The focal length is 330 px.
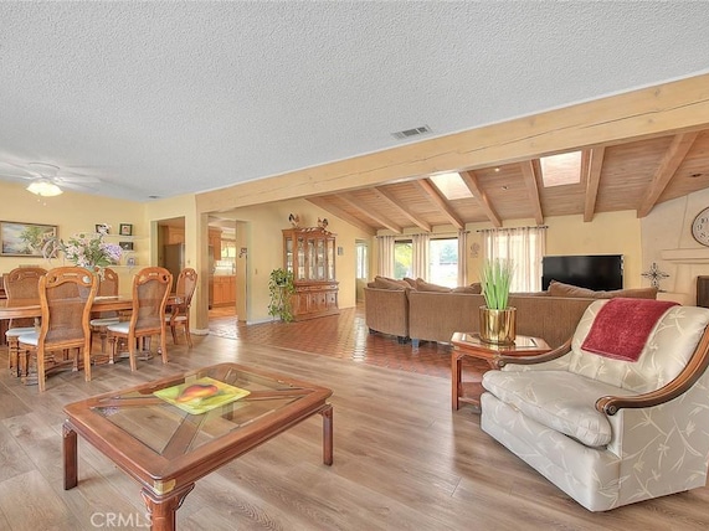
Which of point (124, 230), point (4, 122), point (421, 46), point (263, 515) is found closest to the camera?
point (263, 515)

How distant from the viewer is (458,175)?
634cm

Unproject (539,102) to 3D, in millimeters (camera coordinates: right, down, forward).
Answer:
(1422, -1265, 2672)

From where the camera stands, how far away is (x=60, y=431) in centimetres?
208

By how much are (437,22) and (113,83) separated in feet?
7.11

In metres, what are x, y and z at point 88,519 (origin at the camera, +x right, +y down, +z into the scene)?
(-1.13, 1.07, 1.36)

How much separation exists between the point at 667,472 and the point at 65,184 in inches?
273

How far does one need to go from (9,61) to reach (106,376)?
2.66 meters

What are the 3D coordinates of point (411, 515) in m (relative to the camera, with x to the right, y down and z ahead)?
(0.24, 1.08, 1.46)

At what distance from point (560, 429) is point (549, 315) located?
2496mm

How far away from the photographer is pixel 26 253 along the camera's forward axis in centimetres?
485

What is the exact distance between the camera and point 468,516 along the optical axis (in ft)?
4.82

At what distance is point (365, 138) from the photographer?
3371 mm

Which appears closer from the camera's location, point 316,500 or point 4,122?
point 316,500

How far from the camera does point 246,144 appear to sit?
3.48 metres

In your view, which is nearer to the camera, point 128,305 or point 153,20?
point 153,20

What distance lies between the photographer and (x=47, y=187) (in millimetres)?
3650

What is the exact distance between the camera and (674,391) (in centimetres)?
156

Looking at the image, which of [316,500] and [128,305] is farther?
[128,305]

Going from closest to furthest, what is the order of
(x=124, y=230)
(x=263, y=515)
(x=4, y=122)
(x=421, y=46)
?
(x=263, y=515)
(x=421, y=46)
(x=4, y=122)
(x=124, y=230)

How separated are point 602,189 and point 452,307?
405cm

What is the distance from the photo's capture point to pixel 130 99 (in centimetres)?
248

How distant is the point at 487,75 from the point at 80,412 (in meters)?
2.97
